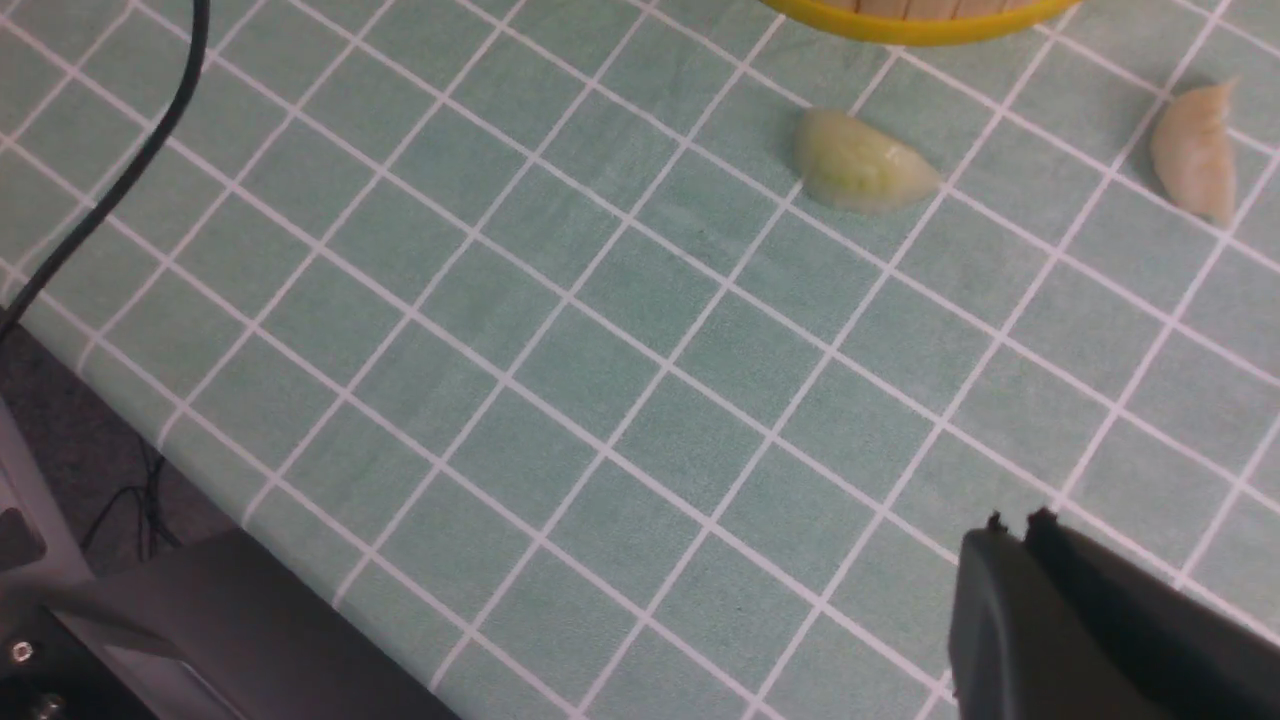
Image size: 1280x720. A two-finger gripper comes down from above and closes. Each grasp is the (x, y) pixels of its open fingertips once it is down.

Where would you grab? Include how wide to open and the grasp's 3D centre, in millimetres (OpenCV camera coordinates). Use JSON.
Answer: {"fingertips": [[820, 220], [883, 123]], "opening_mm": 47, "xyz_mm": [74, -79, 351]}

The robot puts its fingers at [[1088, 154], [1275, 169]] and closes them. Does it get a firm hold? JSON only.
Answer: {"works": true}

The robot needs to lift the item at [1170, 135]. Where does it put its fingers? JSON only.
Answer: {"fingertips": [[1122, 140], [1245, 153]]}

